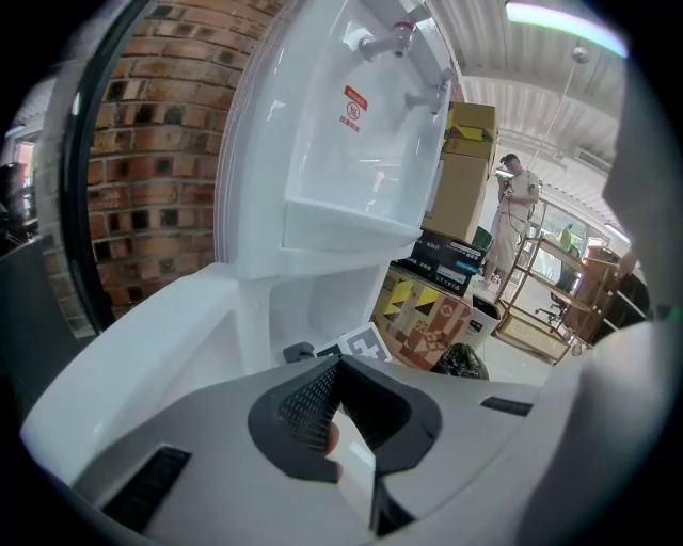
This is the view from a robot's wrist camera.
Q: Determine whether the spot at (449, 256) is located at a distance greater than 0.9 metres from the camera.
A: no
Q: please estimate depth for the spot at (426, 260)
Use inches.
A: That's 17.2 inches.
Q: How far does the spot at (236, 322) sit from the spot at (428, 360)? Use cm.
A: About 51.6 centimetres.
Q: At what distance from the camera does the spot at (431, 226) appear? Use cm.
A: Approximately 40.0 centimetres.
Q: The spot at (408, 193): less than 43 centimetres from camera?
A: yes
